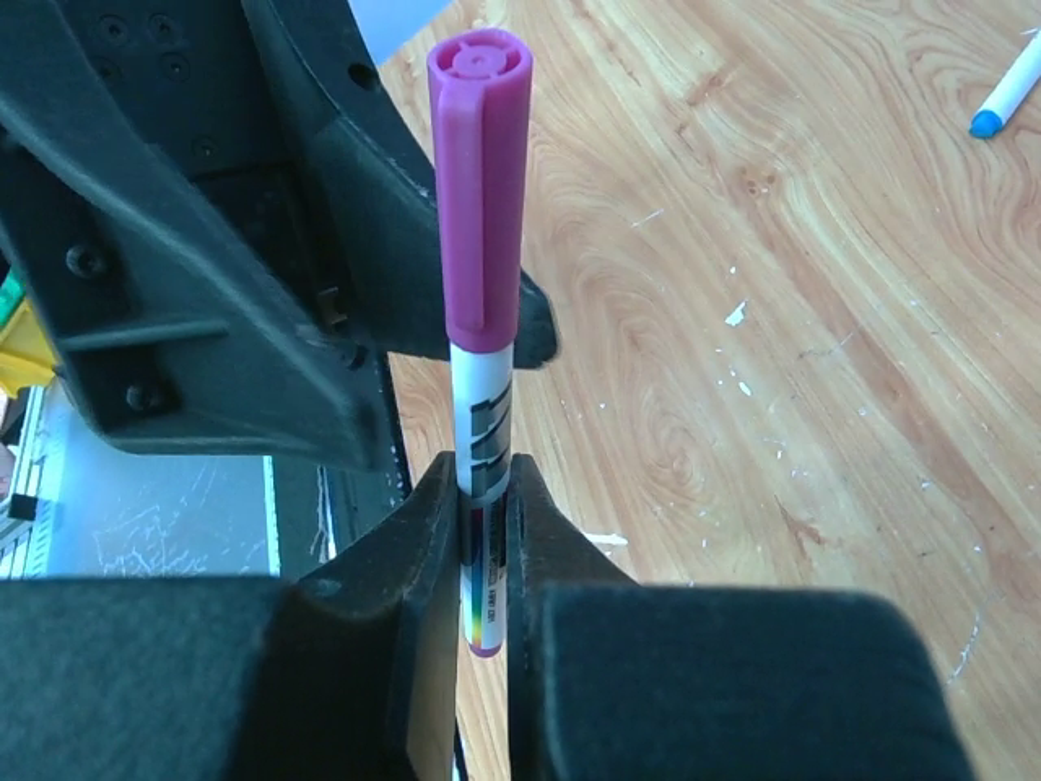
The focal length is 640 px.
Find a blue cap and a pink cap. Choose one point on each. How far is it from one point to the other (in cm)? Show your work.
Blue cap: pixel (984, 126), depth ≈ 29.3 cm
Pink cap: pixel (479, 69), depth ≈ 7.1 cm
Offset in the image plane ≈ 23.9 cm
Depth offset = 29.3 − 7.1 = 22.2 cm
Total distance = √(offset in the image plane² + depth offset²) = √(23.9² + 22.2²) = 32.6 cm
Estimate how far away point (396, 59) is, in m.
0.641
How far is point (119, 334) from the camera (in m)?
0.125
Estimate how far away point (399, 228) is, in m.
0.140
